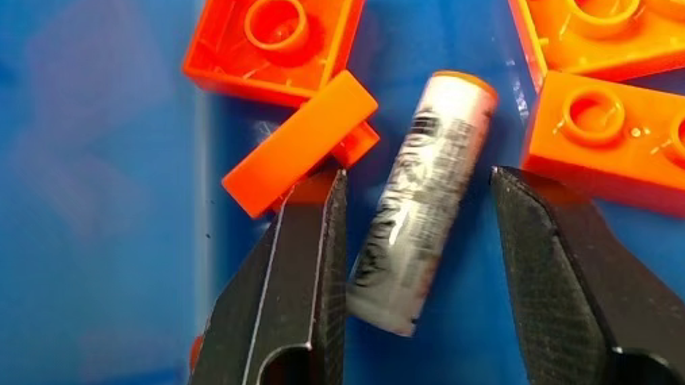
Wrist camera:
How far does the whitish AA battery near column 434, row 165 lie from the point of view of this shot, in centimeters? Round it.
Measured from the camera, the whitish AA battery near column 434, row 165 is 10 cm away.
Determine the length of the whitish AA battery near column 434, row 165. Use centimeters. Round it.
The real-world length of the whitish AA battery near column 434, row 165 comes to approximately 5 cm.
